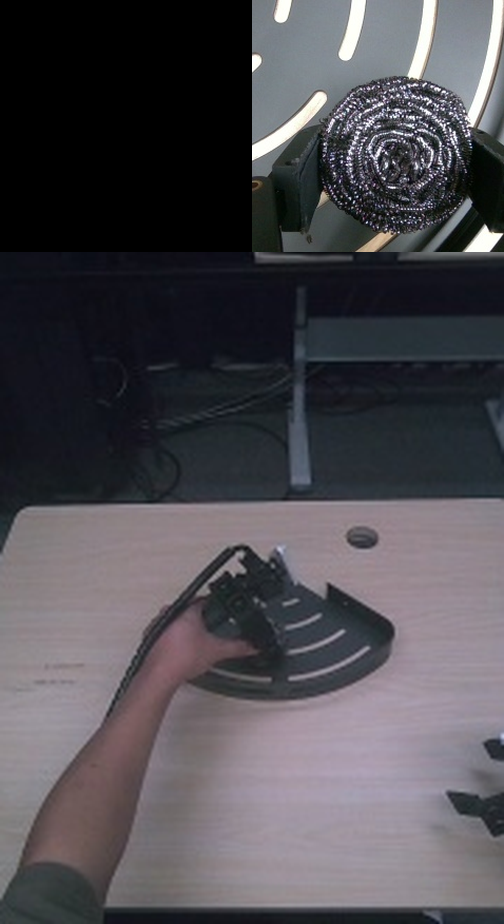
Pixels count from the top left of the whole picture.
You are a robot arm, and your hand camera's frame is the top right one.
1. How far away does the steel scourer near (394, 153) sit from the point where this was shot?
The steel scourer near (394, 153) appears at a camera distance of 8.2cm.
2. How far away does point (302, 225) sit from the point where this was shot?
Point (302, 225) appears at a camera distance of 7.0cm.
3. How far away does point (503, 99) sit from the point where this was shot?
Point (503, 99) appears at a camera distance of 13.4cm.
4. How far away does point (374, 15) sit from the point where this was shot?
Point (374, 15) appears at a camera distance of 12.8cm.
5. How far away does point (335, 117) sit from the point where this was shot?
Point (335, 117) appears at a camera distance of 8.4cm.
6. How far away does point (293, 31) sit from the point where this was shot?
Point (293, 31) appears at a camera distance of 12.5cm.
